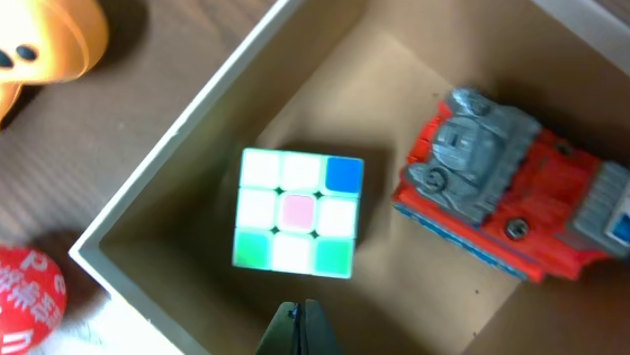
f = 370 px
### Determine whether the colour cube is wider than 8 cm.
No.

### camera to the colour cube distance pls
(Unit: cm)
17.1

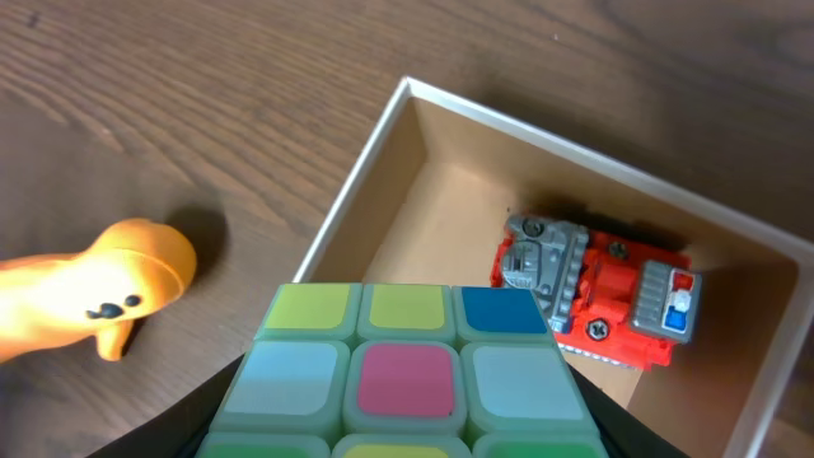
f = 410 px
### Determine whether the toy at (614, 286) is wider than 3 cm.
Yes.

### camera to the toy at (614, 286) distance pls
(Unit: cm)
19.1

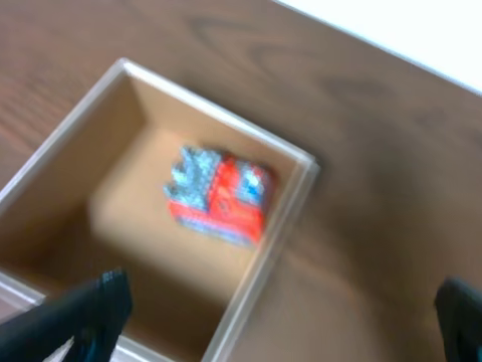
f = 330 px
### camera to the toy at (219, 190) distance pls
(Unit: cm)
28.4

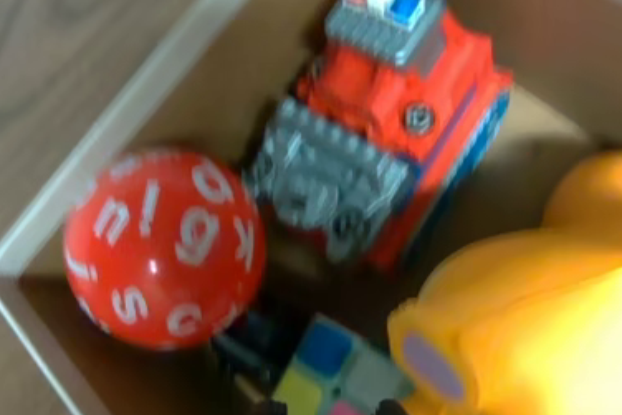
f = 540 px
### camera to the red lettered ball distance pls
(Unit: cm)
15.0

